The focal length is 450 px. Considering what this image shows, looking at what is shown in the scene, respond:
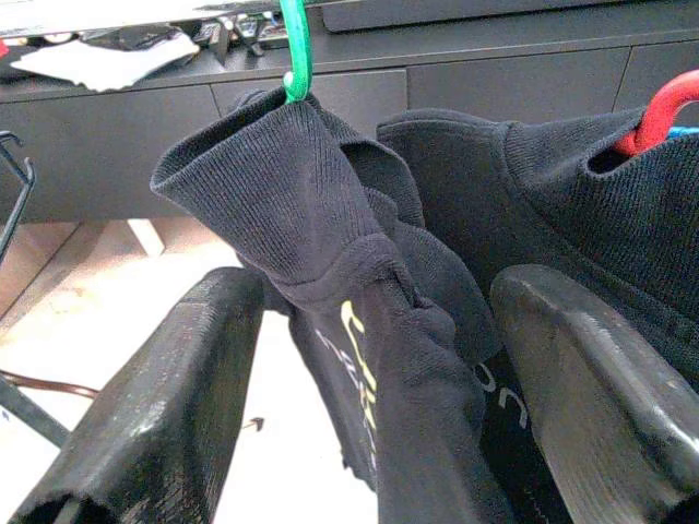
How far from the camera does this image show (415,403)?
0.11 metres

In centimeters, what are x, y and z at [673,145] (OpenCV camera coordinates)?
(7.2, -2.6, 10.0)

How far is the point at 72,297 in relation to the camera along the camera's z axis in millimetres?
1080

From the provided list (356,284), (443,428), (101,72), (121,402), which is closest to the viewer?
(121,402)

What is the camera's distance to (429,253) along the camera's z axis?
0.14 m

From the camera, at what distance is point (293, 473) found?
76.3 centimetres

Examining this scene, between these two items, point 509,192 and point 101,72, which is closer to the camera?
point 509,192

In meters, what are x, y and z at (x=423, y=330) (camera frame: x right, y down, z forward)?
(0.017, 0.018, 0.111)

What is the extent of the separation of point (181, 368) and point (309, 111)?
8.3 centimetres

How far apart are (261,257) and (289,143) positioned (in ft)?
0.11

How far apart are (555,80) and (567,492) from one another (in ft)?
2.54

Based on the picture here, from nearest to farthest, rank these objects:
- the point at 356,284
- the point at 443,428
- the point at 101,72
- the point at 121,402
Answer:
the point at 121,402 → the point at 443,428 → the point at 356,284 → the point at 101,72

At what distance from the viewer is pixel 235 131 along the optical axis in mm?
122

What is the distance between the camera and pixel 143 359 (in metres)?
0.06

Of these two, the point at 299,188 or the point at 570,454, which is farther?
the point at 299,188

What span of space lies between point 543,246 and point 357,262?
57 mm

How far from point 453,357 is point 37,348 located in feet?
3.77

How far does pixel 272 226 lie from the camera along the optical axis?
0.413 ft

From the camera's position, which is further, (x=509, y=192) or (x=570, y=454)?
(x=509, y=192)

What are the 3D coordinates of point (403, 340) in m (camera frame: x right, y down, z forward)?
(0.012, 0.020, 0.111)

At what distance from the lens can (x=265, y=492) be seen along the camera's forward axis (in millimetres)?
747

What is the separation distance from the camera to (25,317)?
3.451ft

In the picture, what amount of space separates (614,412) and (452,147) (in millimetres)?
115
